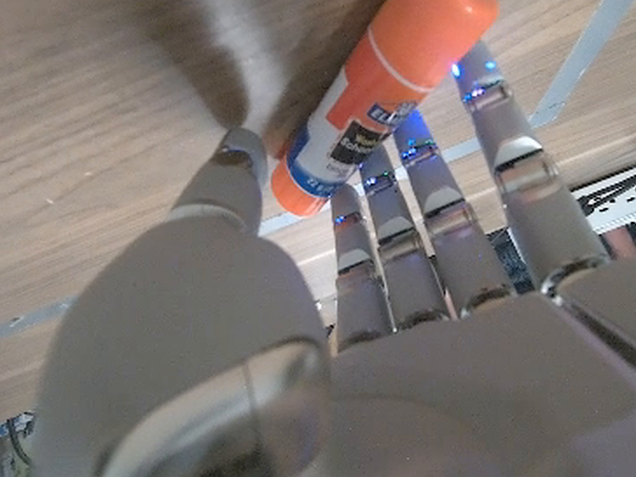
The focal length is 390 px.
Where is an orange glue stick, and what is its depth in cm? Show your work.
Position in the image: (381, 74)
Edges: (346, 61), (412, 108)
Apparent size = √((412 - 346)² + (108 - 61)²) = 81 px
Physical size ≈ 2.5 cm
Distance from the camera = focal length × physical size / apparent size = 390 × 2.5 / 81 = 12.0 cm
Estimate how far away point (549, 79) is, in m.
0.19
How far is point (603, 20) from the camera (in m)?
0.17
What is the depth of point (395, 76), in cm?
11.4
